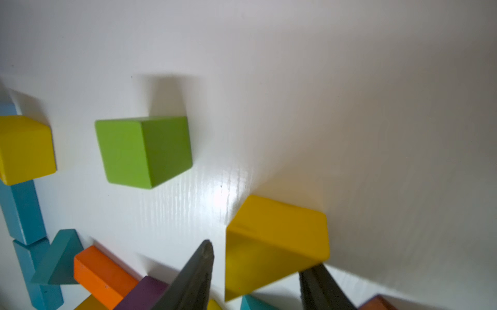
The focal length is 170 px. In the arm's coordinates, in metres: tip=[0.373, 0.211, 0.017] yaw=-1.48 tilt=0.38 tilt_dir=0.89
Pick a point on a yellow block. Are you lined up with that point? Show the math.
Yellow block: pixel (277, 234)
Where the gripper would land: (252, 251)
Error right in the image ~ 0.014 m
Error up in the image ~ 0.022 m
Image right, in the arm's axes = (cos(yaw), sin(yaw)) = (cos(-1.48), sin(-1.48)) = (0.091, -0.996)
Image up, in the arm's axes = (-sin(yaw), cos(yaw)) = (0.996, 0.091)
Move = error right * image right + error up * image up = 0.014 * (0.091, -0.996) + 0.022 * (0.996, 0.091) = (0.023, -0.012) m
New position = tip + move = (0.373, 0.211) + (0.023, -0.012) = (0.396, 0.199) m
Distance to move = sqrt(0.023**2 + (-0.012)**2) = 0.026 m
Lined up (within 0.02 m)? 0.026 >= 0.02, so no
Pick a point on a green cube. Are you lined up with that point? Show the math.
Green cube: pixel (145, 150)
Where the gripper would land: (252, 251)
Error right in the image ~ -0.048 m
Error up in the image ~ 0.053 m
Image right, in the arm's axes = (cos(yaw), sin(yaw)) = (cos(-1.48), sin(-1.48)) = (0.091, -0.996)
Image up, in the arm's axes = (-sin(yaw), cos(yaw)) = (0.996, 0.091)
Move = error right * image right + error up * image up = -0.048 * (0.091, -0.996) + 0.053 * (0.996, 0.091) = (0.048, 0.053) m
New position = tip + move = (0.373, 0.211) + (0.048, 0.053) = (0.421, 0.264) m
Distance to move = sqrt(0.048**2 + 0.053**2) = 0.072 m
Lined up (within 0.02 m)? 0.072 >= 0.02, so no
